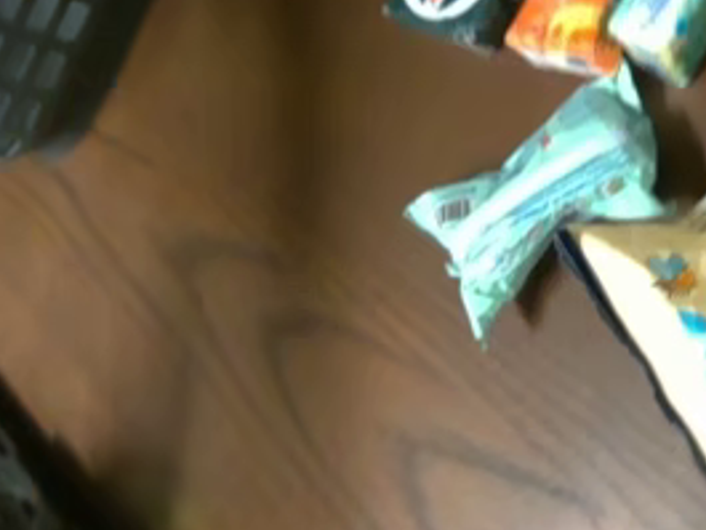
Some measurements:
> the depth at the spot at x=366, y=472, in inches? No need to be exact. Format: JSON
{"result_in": 17}
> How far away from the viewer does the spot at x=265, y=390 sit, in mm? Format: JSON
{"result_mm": 488}
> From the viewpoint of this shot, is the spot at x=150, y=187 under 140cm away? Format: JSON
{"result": true}
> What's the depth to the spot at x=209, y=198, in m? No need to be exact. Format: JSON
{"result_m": 0.54}
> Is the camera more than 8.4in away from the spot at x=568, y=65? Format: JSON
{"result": true}
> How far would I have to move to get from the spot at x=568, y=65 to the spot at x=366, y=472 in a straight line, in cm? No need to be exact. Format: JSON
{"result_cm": 22}
